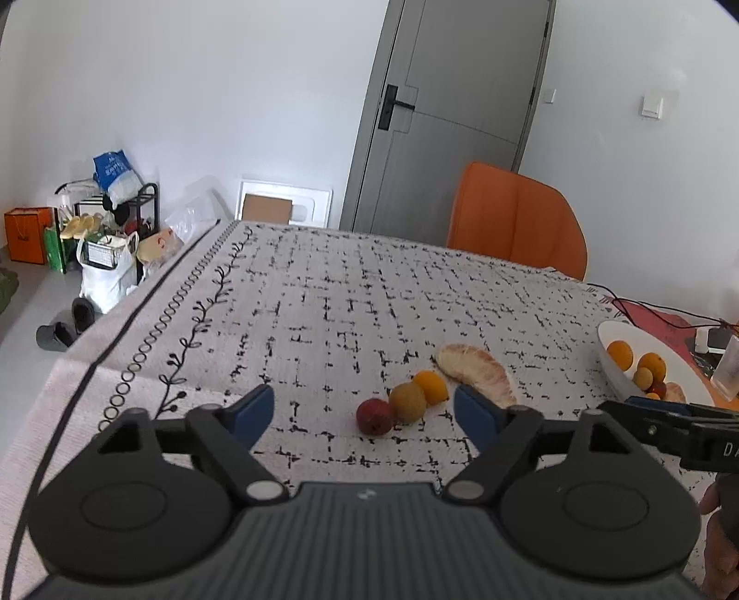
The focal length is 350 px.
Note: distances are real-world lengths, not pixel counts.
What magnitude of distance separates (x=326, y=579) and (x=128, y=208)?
1.917 metres

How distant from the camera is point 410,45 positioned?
1.298 metres

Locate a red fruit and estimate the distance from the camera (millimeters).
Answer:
(374,417), 204 millimeters

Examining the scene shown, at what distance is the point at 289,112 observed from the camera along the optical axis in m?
1.436

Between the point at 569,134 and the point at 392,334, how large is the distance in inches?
61.25

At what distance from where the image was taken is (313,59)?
1303 millimetres

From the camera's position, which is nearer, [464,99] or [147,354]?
[147,354]

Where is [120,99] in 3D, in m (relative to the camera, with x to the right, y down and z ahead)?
(-1.315, -1.115, 1.214)

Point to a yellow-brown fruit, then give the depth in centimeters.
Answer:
[408,402], 22.1 centimeters

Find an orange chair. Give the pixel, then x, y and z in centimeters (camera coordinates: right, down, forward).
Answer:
[517,222], at (41.3, -23.7, 85.6)

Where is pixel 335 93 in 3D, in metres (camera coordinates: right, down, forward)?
(-0.152, -1.028, 1.409)

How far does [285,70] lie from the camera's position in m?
1.317

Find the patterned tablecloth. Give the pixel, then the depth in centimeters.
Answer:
(347, 296), 35.5 centimeters

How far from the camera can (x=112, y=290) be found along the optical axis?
4.133 feet

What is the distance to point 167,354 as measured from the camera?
22.5cm

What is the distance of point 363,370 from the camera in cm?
26.3

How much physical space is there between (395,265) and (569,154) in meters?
1.364

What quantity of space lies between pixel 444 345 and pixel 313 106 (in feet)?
5.049

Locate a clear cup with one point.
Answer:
(729, 369)

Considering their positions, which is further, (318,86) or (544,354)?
(318,86)

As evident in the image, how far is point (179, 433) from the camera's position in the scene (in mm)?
84

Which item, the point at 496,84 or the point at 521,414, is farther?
the point at 496,84
